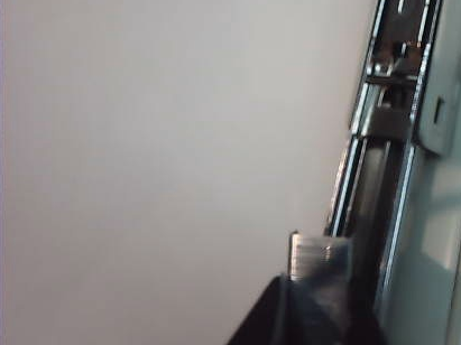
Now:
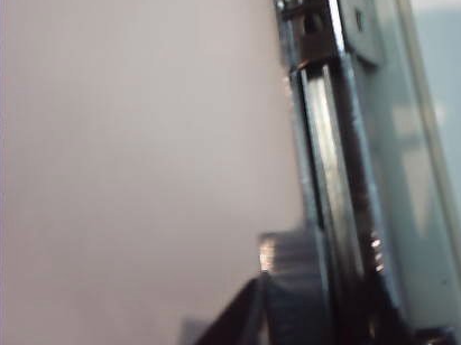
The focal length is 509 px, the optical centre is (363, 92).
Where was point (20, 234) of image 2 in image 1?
[84, 301]
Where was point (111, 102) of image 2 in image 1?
[185, 168]
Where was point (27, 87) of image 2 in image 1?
[102, 149]
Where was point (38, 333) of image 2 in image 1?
out of view
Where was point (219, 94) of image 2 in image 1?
[296, 164]
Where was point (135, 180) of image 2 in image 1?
[205, 251]
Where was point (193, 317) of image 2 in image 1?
out of view
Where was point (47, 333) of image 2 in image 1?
out of view
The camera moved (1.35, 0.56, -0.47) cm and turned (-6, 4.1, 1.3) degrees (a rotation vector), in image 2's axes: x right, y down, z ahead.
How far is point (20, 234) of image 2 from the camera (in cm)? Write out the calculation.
In image 1: (84, 301)
Lens distortion: small
Without the rotation = (84, 301) rotated by (6, -4.1, -1.3) degrees = (51, 255)
Disparity in x = 51 − 20 = 31 px
Pixels from centre = 51 − 363 = -312 px
Depth = (focal length × move right − pixels from centre × move ahead) ÷ disparity = (509 × 1.35 − (-312) × (-0.47)) ÷ 31 = (687.15 − 146.64) ÷ 31 = 540.51 ÷ 31 = 17.4 cm
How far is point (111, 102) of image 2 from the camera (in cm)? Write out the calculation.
In image 1: (185, 168)
Lens distortion: small
Without the rotation = (185, 168) rotated by (6, -4.1, -1.3) degrees = (146, 120)
Disparity in x = 146 − 111 = 35 px
Pixels from centre = 146 − 363 = -217 px
Depth = (focal length × move right − pixels from centre × move ahead) ÷ disparity = (509 × 1.35 − (-217) × (-0.47)) ÷ 35 = (687.15 − 101.99) ÷ 35 = 585.16 ÷ 35 = 16.7 cm
